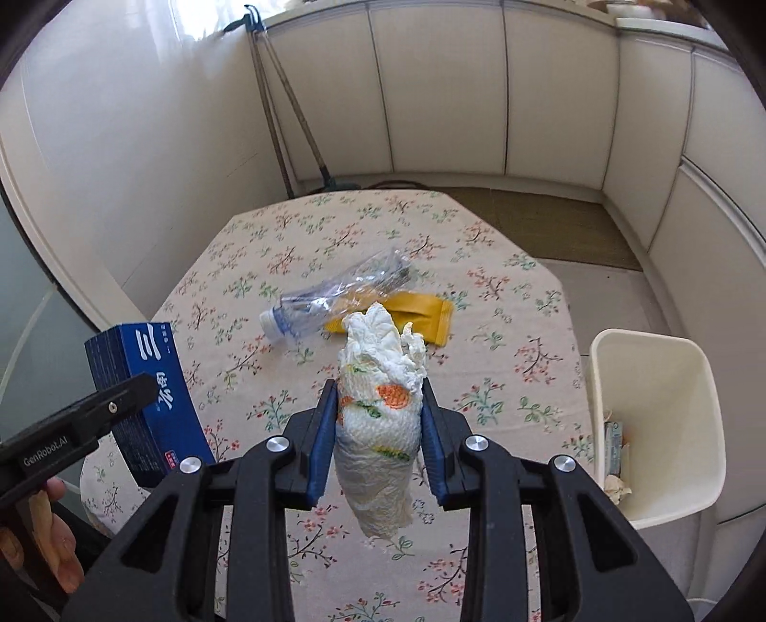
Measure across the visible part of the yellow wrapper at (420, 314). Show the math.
True span ≈ 7.8 cm
Edges: (381, 300), (449, 325)
Span in the image = √((449 - 381)² + (325 - 300)²) = 72 px
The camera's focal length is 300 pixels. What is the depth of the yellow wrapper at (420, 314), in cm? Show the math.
Depth = focal length × true span / span in the image = 300 × 7.8 / 72 = 32.5 cm
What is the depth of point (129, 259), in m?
0.444
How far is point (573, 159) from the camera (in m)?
0.753
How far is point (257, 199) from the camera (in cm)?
85.0
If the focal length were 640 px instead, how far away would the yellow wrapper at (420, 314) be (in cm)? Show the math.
Depth = focal length × true span / span in the image = 640 × 7.8 / 72 = 69.3 cm
